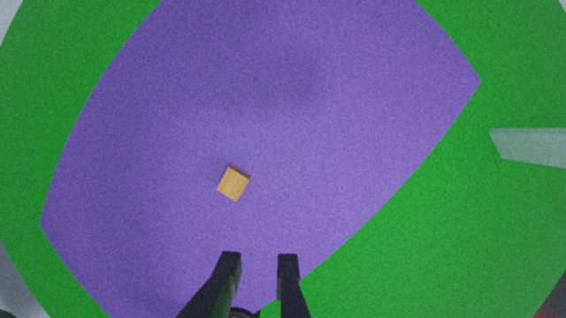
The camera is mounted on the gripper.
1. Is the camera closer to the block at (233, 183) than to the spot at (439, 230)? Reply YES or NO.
YES
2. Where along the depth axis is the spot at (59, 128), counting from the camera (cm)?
139.9 centimetres
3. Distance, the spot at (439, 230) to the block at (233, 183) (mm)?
1617 millimetres
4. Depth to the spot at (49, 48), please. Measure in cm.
133.3 centimetres
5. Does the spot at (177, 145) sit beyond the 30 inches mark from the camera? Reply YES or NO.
NO
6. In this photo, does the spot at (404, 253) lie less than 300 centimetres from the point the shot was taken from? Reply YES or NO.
YES
